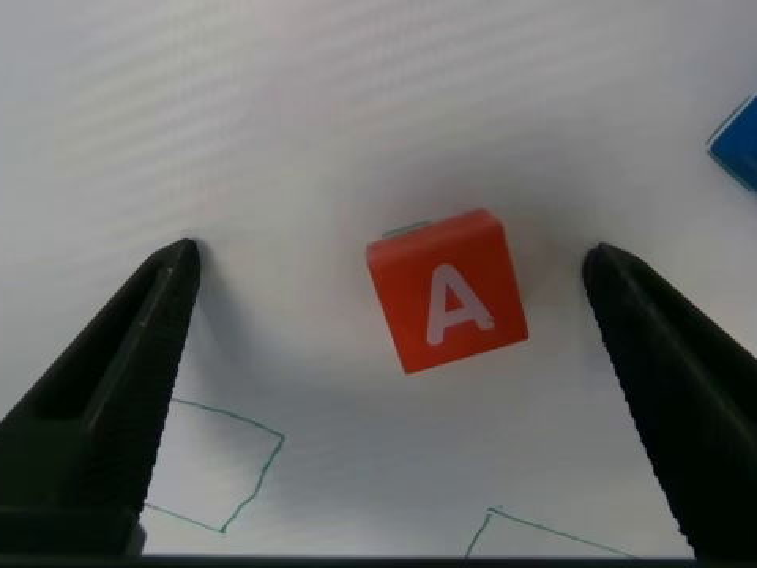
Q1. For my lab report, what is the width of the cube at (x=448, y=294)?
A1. approximately 2.8 cm

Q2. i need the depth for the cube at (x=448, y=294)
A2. approximately 10.9 cm

